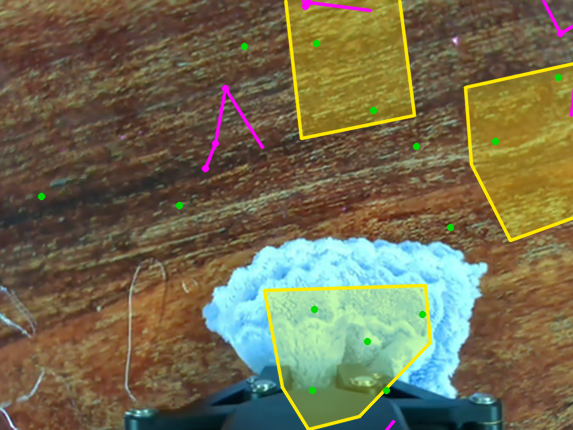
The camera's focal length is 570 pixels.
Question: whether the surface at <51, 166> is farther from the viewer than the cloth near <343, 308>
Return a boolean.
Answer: True

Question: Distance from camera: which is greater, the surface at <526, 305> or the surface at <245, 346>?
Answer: The surface at <526, 305>

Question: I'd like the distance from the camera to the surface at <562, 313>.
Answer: 0.281 meters

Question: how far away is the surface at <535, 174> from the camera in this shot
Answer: 0.280 meters

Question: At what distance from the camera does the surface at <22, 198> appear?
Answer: 0.282 meters

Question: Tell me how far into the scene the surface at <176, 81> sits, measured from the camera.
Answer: 0.281 meters

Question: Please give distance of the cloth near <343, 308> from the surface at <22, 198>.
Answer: 0.177 meters

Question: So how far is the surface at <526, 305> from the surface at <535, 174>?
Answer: 0.065 meters

